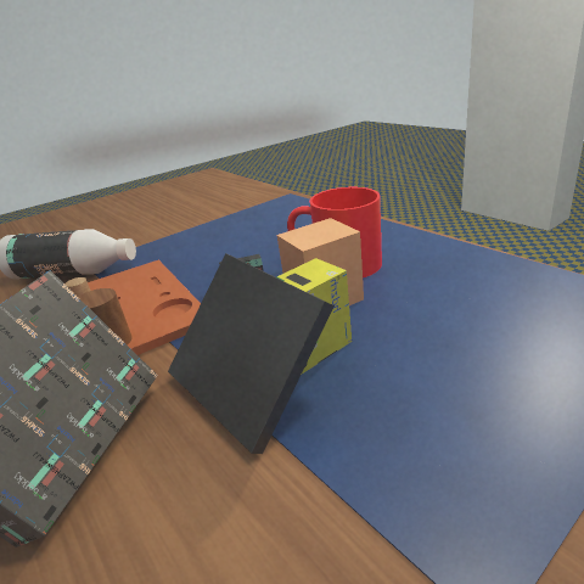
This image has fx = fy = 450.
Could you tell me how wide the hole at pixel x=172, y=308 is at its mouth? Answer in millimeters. 44
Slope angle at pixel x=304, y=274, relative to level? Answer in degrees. 0
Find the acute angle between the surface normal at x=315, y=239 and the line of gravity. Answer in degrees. 1
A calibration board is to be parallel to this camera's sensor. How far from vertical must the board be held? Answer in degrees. 29
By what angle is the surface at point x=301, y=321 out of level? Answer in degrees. 47
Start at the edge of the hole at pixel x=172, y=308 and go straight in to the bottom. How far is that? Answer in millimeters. 8
